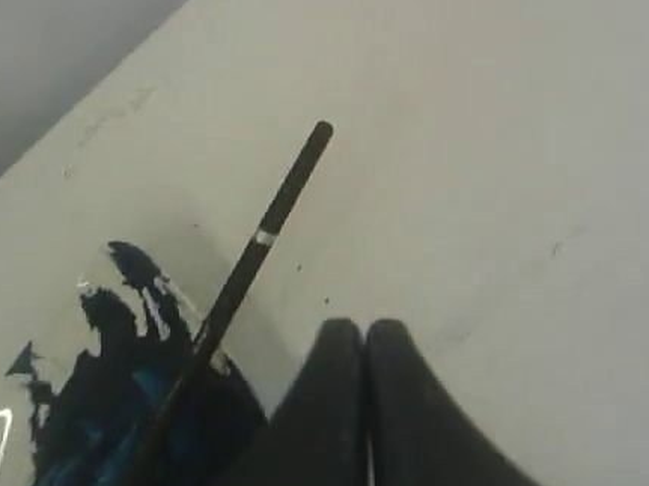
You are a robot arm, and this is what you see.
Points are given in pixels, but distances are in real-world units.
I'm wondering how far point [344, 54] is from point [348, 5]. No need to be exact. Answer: 27 mm.
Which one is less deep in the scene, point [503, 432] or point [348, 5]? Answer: Point [503, 432].
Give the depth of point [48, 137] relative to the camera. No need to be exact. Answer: 483 mm.
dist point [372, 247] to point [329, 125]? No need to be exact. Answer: 66 mm.
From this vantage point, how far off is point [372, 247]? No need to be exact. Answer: 322 mm.
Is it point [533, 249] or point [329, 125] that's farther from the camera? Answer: Point [329, 125].
